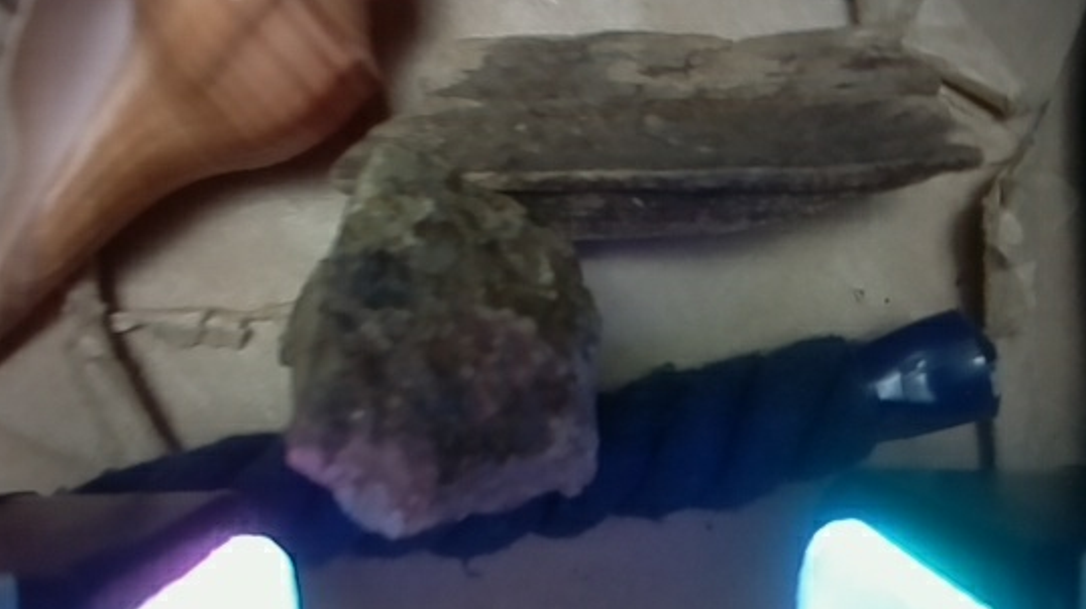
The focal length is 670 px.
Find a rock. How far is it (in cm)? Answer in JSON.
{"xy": [441, 343], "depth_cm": 5.5}
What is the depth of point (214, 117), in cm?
6.4
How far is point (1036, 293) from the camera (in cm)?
8.2
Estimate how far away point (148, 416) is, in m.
0.085
